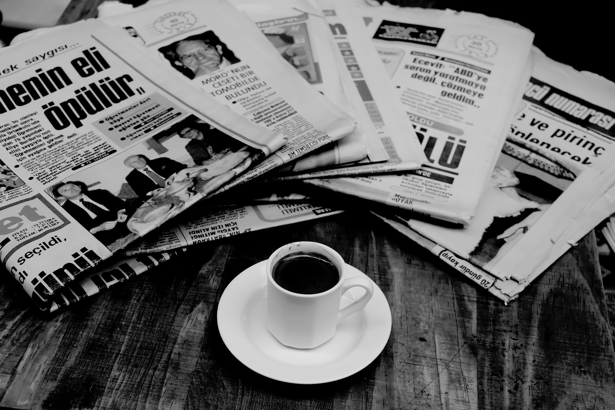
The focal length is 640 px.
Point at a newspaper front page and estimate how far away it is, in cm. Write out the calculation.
Location: (445, 102)
Endpoints: (430, 215), (457, 12)
Size in the image = sqrt((457 - 430)^2 + (215 - 12)^2) = 205 px
Real size ≈ 20.7 cm
Depth = focal length * real size / size in the image = 640 * 20.7 / 205 = 64.6 cm
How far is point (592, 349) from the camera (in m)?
0.456
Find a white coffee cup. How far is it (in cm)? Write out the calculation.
Location: (310, 308)
Endpoints: (275, 336), (345, 264)
Size in the image = sqrt((345 - 275)^2 + (336 - 264)^2) = 100 px
Real size ≈ 6.7 cm
Depth = focal length * real size / size in the image = 640 * 6.7 / 100 = 42.9 cm
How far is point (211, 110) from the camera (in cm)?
57.5
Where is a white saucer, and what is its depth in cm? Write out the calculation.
Location: (300, 361)
Endpoints: (217, 322), (385, 344)
Size in the image = sqrt((385 - 217)^2 + (344 - 322)^2) = 169 px
Real size ≈ 11.5 cm
Depth = focal length * real size / size in the image = 640 * 11.5 / 169 = 43.6 cm
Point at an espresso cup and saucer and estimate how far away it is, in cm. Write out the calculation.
Location: (304, 316)
Endpoints: (217, 310), (390, 321)
Size in the image = sqrt((390 - 217)^2 + (321 - 310)^2) = 173 px
Real size ≈ 11.6 cm
Depth = focal length * real size / size in the image = 640 * 11.6 / 173 = 42.9 cm
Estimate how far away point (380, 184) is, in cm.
55.8
